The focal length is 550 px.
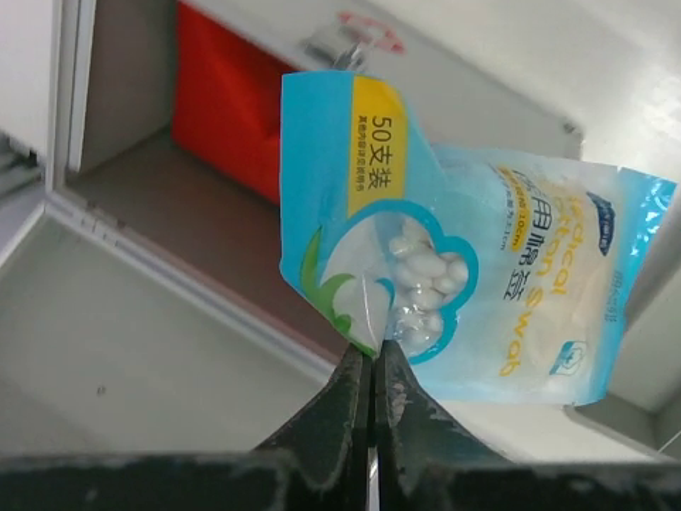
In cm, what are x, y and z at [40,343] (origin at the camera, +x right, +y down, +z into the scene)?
(-18.9, 5.6, 36.0)

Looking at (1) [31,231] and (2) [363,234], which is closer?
(2) [363,234]

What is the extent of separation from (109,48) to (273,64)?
8.7 centimetres

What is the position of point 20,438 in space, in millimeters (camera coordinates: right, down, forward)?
(-193, 111, 343)

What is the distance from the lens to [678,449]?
375 millimetres

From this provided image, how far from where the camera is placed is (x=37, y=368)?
0.355m

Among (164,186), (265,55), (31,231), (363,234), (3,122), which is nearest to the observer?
(363,234)

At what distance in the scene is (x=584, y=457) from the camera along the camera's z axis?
443 millimetres

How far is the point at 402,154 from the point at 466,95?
0.167 metres

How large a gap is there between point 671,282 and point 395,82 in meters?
0.213

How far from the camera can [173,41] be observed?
36.8cm

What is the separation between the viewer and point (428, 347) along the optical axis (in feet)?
0.495

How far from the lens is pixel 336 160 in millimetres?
133

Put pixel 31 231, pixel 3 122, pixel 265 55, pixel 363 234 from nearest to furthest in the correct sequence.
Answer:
pixel 363 234
pixel 265 55
pixel 31 231
pixel 3 122

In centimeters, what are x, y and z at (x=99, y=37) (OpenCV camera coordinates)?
(-12.1, -11.0, 29.1)

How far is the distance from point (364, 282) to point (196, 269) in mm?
220

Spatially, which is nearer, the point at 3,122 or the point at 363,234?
the point at 363,234

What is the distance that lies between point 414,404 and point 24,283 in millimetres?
341

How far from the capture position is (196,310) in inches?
14.46

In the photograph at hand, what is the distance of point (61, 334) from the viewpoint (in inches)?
14.25

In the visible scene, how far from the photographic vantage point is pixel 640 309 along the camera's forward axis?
347 mm

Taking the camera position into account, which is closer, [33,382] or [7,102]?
[33,382]

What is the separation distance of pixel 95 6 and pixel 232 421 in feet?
0.792
